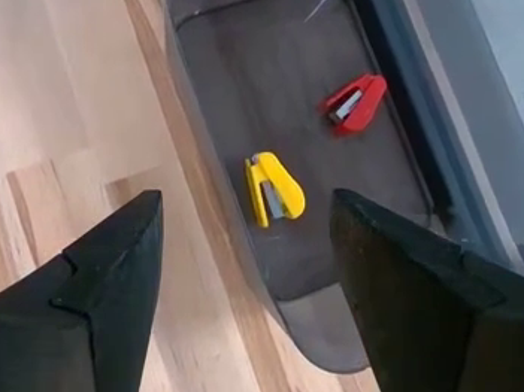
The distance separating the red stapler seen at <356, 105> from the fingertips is 18.5 cm.
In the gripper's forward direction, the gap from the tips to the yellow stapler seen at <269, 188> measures 13.4 cm.
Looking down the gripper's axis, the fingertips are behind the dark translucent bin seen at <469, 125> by 15.4 cm.
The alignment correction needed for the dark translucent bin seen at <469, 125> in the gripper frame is 13.4 cm to the right and 3.8 cm down.
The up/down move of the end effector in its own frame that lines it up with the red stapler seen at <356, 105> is 3.0 cm down.
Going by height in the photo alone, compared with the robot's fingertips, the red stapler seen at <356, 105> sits higher.
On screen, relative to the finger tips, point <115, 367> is lower.
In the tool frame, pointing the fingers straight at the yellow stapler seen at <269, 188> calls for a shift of 2.2 cm to the right and 6.6 cm down.
